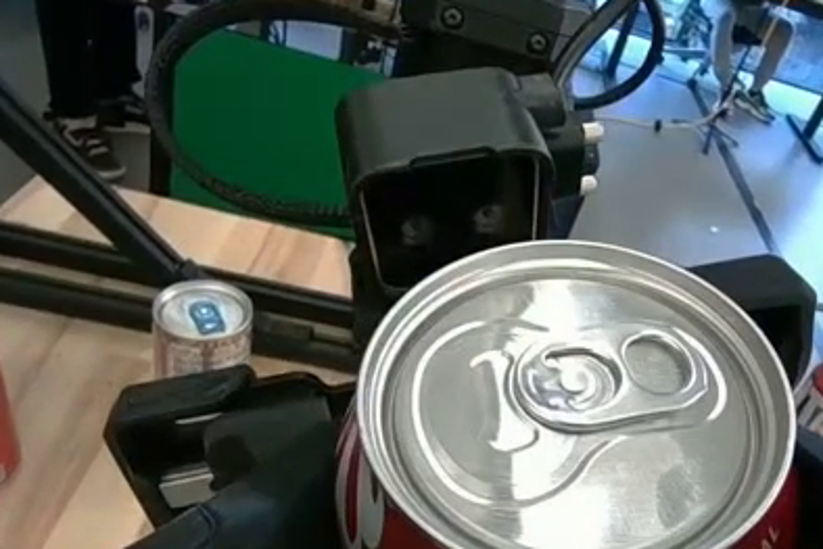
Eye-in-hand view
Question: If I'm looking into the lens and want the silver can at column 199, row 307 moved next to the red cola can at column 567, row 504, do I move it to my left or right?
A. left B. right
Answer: A.

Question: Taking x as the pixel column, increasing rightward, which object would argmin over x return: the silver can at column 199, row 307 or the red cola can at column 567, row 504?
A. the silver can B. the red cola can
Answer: A.

